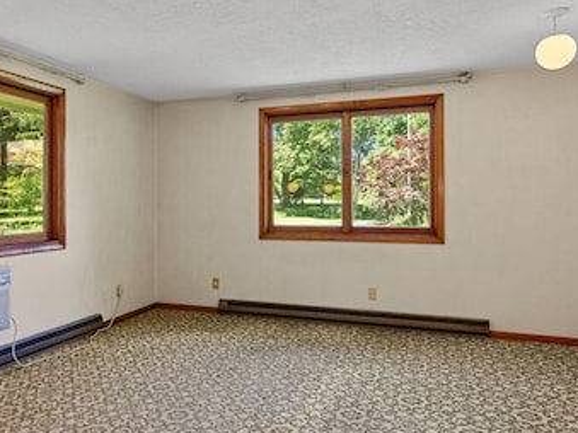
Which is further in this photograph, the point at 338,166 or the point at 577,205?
the point at 338,166

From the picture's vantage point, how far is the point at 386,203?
4714 millimetres

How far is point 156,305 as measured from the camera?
5.30 meters

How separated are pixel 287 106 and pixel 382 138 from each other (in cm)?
104

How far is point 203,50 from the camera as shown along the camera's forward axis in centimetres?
345

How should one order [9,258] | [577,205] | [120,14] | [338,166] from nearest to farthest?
[120,14], [9,258], [577,205], [338,166]

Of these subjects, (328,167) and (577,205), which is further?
(328,167)

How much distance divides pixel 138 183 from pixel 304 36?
2.67 m

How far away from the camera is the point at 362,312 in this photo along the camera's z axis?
4642mm

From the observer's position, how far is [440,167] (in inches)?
175

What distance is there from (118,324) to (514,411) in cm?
350

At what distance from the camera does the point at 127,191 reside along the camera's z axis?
190 inches

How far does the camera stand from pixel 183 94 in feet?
16.0

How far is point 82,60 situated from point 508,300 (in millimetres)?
4211

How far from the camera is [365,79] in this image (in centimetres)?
441

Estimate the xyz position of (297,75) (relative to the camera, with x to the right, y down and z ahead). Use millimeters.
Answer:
(67, -1312, 4261)

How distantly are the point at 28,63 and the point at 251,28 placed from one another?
1.92 metres

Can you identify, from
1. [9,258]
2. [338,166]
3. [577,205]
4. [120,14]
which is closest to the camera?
[120,14]

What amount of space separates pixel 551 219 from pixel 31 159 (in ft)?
14.8

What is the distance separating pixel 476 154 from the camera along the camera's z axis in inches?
171

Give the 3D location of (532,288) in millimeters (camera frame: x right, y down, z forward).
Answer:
(2117, 622, 4243)

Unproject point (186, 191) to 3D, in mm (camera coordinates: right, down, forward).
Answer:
(-1173, -291, 5183)
